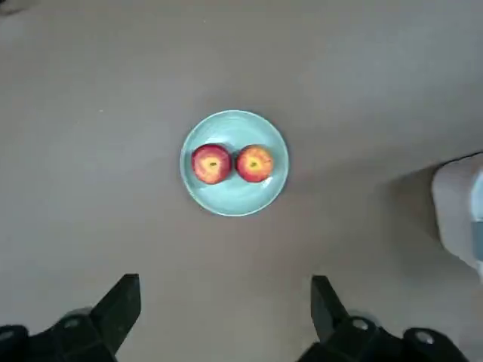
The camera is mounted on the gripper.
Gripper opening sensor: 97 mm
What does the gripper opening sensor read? The gripper opening sensor reads 97 mm.
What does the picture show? Seen from above, a round light-blue dish holds two red and yellow fruits on a plain grey surface, with black gripper fingers at the bottom and a whitish object at the right edge.
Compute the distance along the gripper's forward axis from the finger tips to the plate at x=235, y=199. about 41.6 cm
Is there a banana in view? No, there is no banana in view.
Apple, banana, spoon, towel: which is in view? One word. Apple
